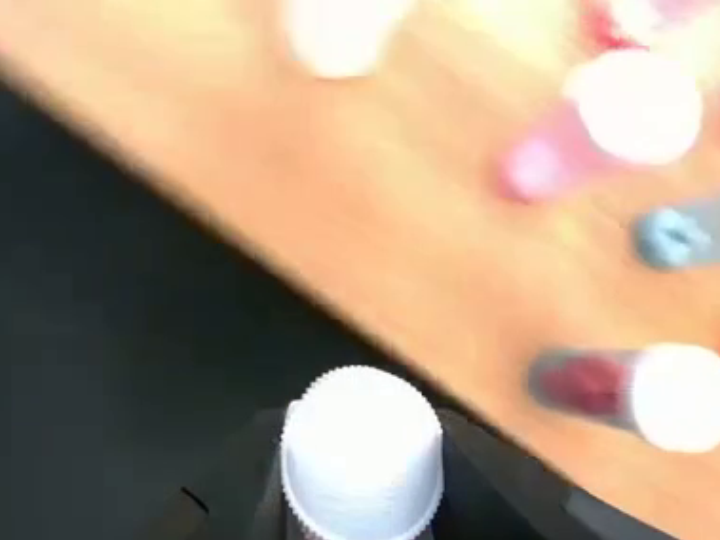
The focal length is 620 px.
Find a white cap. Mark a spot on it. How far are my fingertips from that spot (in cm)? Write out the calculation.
Where the fingertips would meet: at (373, 447), depth ≈ 10.9 cm
White cap: at (684, 400), depth ≈ 15.1 cm
Forward = object depth - fingertip depth = 15.1 - 10.9 = 4.2 cm
Right of the fingertips ≈ 8.1 cm
Down from the fingertips ≈ -0.4 cm
Distance = √(forward² + right² + down²) = √(4.2² + 8.1² + (-0.4)²) = 9.1 cm
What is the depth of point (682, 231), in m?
0.20
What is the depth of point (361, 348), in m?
0.25
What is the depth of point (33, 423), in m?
0.23
